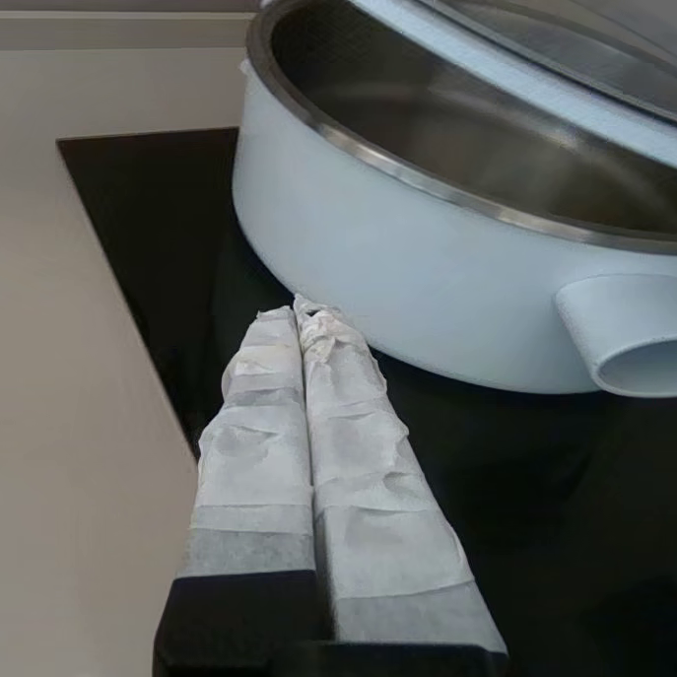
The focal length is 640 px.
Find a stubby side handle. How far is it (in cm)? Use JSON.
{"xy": [658, 339], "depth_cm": 25.3}
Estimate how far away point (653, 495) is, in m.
0.313
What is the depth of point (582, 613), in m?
0.265
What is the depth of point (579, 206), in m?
0.458
